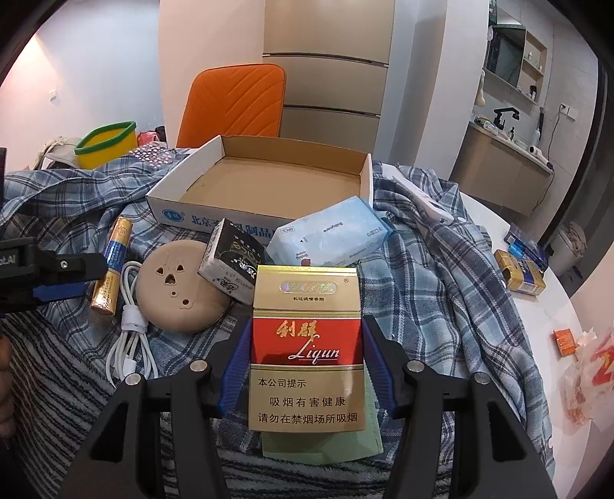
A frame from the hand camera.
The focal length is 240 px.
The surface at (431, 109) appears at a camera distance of 32.7 inches.
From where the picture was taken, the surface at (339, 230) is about 6.3 inches away.
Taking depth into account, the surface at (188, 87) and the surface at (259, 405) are 71.4 inches apart.
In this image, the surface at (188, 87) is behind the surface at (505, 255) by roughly 36.4 inches.
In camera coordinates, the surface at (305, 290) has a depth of 4.7 inches.
